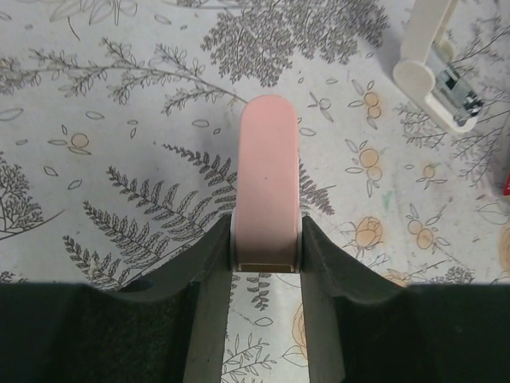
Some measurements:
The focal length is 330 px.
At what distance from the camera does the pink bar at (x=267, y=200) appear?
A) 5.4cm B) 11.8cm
B) 11.8cm
